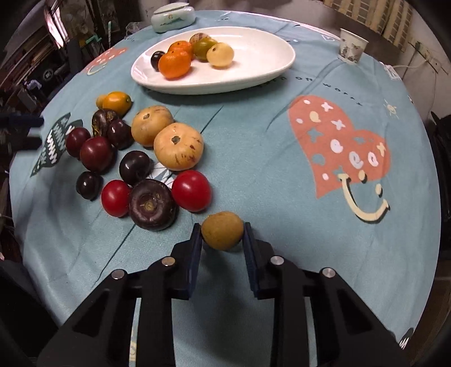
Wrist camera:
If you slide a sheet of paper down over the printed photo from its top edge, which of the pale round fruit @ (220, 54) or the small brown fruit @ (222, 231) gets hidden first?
The pale round fruit
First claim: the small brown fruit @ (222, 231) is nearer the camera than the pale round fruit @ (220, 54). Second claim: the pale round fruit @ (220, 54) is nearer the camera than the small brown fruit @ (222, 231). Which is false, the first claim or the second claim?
The second claim
